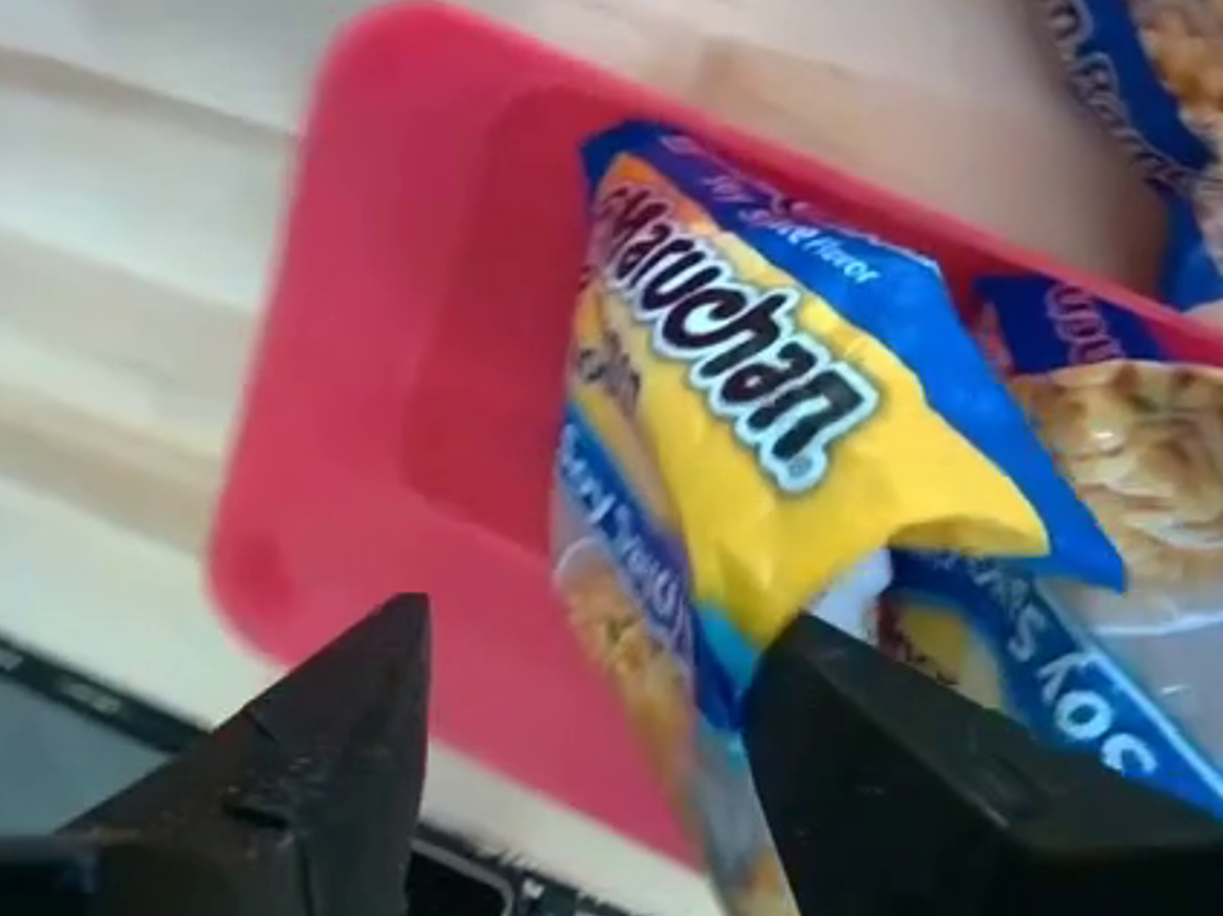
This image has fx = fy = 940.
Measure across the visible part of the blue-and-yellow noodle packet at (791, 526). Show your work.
Real span ≈ 6.4 cm
Edge pixels: (580, 638), (1017, 408)
Span in pixels = √((1017 - 580)² + (638 - 408)²) = 494 px
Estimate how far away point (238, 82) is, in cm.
21.7
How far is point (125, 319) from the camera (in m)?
0.252
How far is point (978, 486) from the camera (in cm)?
9.6
